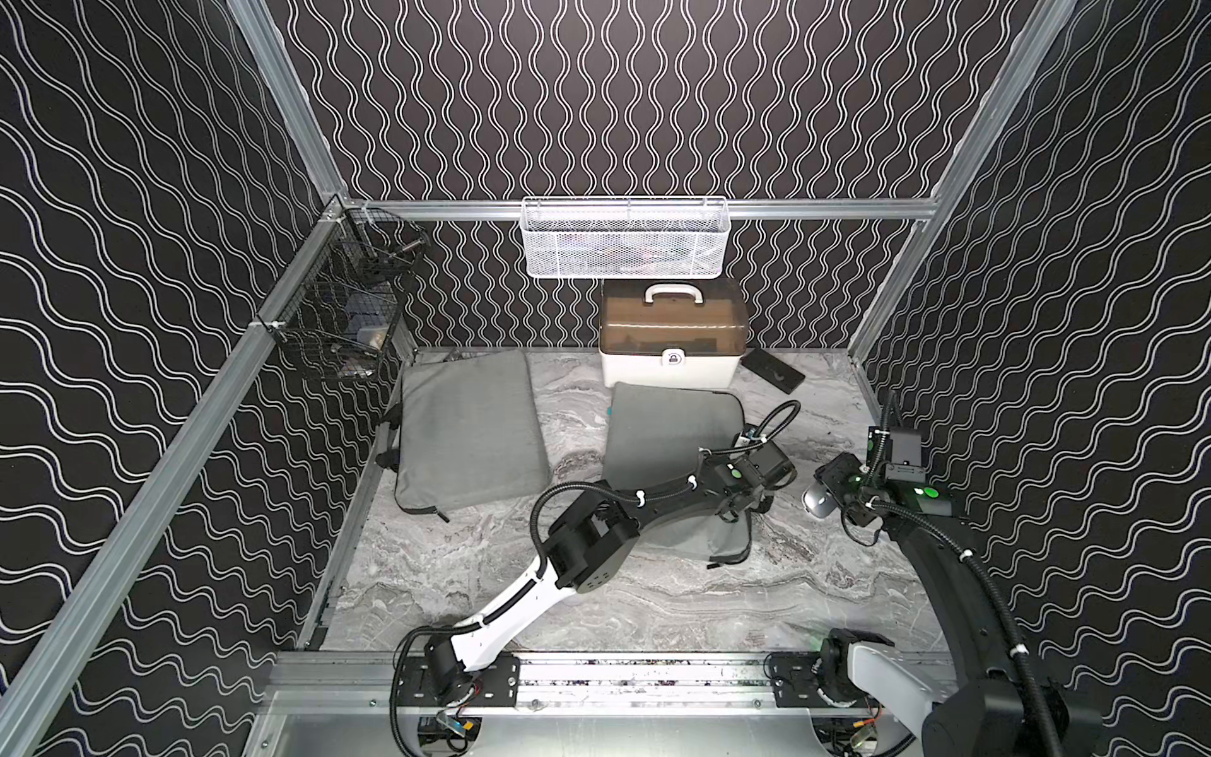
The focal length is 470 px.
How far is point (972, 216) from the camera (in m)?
0.882
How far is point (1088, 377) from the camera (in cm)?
64.7
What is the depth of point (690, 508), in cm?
65.7
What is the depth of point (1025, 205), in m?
0.769
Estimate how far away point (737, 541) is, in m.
0.879
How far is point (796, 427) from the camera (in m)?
1.083
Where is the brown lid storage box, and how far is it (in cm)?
(666, 332), 98.2 cm
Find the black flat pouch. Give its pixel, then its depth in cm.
(775, 373), 115.5 cm
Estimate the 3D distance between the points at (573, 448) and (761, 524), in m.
0.421
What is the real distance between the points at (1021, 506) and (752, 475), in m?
0.441
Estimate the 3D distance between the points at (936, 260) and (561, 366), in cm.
86.1
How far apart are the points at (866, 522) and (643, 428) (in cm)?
46.2
